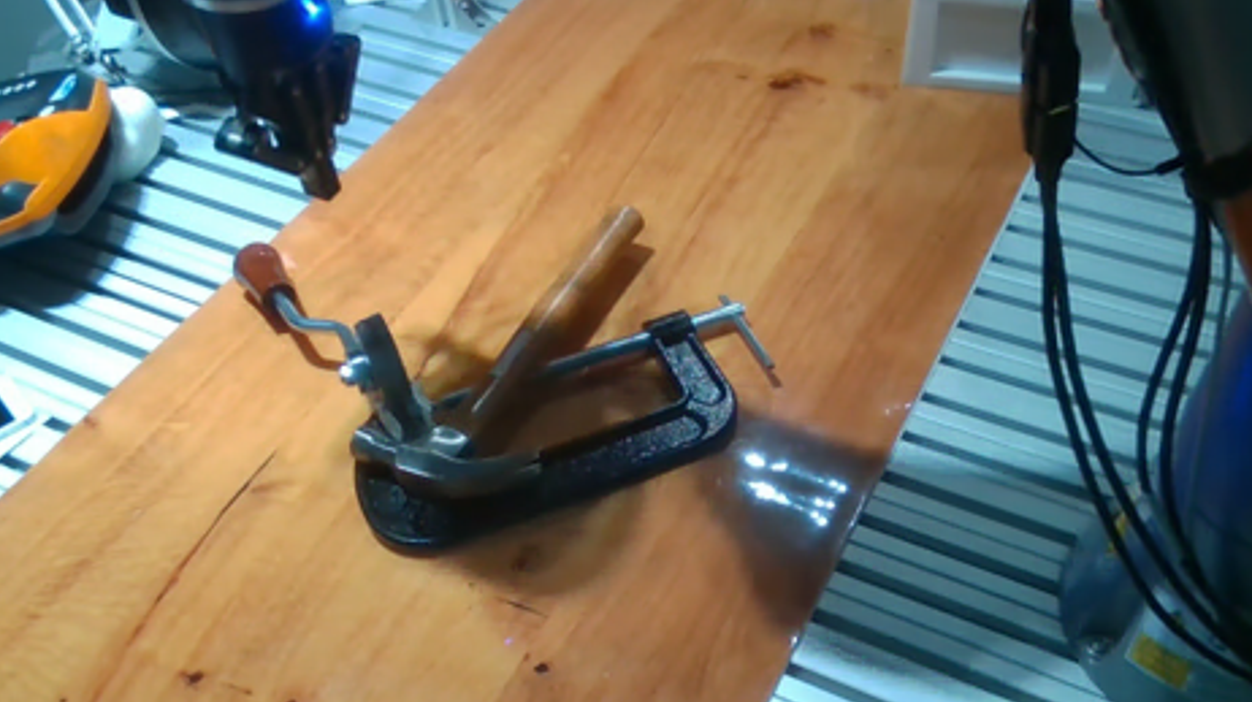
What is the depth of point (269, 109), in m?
0.76
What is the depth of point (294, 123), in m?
0.78
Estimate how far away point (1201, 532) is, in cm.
68.8
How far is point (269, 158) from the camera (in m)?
0.77
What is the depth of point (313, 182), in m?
0.83
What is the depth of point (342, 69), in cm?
81.6
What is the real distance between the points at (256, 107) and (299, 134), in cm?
4.4
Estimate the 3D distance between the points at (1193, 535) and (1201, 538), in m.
0.006
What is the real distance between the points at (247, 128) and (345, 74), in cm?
9.0
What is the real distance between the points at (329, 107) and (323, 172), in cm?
4.8
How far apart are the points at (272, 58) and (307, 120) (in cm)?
6.5
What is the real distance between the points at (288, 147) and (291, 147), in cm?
0.2
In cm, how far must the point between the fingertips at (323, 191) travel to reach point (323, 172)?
2.9
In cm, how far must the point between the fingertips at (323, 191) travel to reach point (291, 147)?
5.3
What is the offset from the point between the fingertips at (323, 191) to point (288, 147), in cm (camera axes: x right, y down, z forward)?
-0.8, -1.9, -4.9
